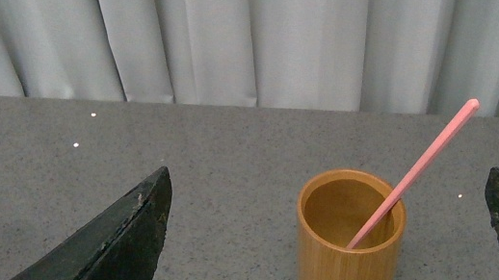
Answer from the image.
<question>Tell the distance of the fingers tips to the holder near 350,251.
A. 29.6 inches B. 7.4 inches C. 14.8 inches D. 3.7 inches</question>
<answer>B</answer>
